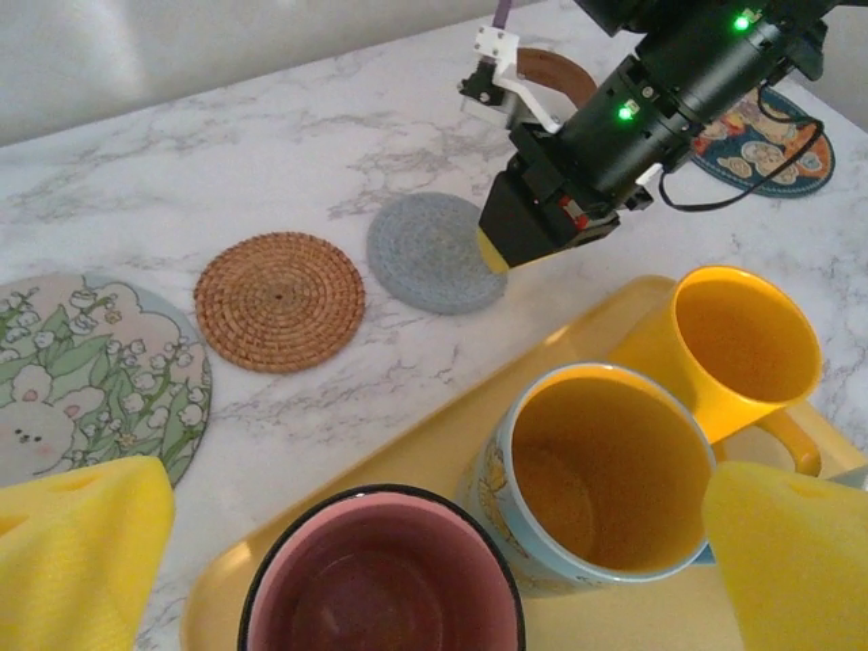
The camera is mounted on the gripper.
Splitting the image down the middle and listing items per half, on which half's list, left or right, does the yellow tray located at (x=676, y=613) appear? Answer: right
Would someone who claims the yellow cup located at (x=734, y=349) lies right of the image centre be mistaken? Answer: no
Suppose the image is cut in two down the middle and only the right piece is saved. Is the part of the yellow tray located at (x=676, y=613) in the saved piece? Answer: yes
Suppose two copies of the yellow cup located at (x=734, y=349) slid sideways at the same speed in opposite directions. Which way, right or left, is the one that exits the photo first going? Answer: right
After spinning the image a full circle, would the floral coaster located at (x=106, y=372) lie left or right of centre? Answer: left
